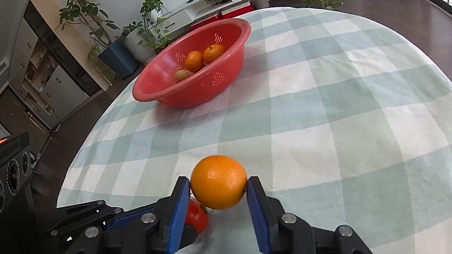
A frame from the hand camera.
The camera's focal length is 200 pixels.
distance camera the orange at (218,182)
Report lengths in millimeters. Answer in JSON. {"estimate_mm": 113}
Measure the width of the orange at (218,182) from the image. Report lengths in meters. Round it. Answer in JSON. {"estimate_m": 0.04}
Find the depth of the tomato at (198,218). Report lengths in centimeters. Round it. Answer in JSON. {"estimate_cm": 13}
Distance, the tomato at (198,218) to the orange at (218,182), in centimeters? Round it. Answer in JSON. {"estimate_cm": 4}
